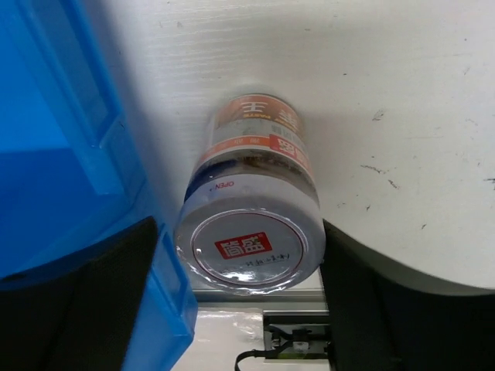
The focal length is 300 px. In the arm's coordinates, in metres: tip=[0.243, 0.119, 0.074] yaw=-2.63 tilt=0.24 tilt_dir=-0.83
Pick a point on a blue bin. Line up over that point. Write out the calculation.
Blue bin: pixel (74, 187)
Where the gripper would land: (234, 223)
Gap right in the picture ≈ -0.090 m
Gap up in the picture ≈ 0.003 m
Picture right, in the arm's axes = (cos(yaw), sin(yaw)) = (cos(-2.63), sin(-2.63)) = (-0.872, -0.490)
Picture up, in the arm's axes = (-sin(yaw), cos(yaw)) = (0.490, -0.872)
Move = gap right × picture right + gap up × picture up = -0.090 × (-0.872, -0.490) + 0.003 × (0.490, -0.872) = (0.080, 0.041) m
Goal = tip + move = (0.243, 0.119) + (0.080, 0.041) = (0.323, 0.160) m
Length of the move = √(0.080² + 0.041²) = 0.090 m
Lined up already (within 0.02 m)? 0.090 ≥ 0.02, so no
